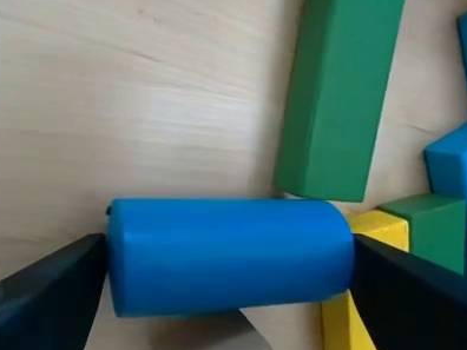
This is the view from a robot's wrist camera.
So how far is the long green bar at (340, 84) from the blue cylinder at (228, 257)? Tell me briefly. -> They're about 5.7 cm apart.
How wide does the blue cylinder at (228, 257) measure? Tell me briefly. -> Looks like 2.8 cm.
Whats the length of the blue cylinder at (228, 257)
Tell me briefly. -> It's about 6.2 cm long.
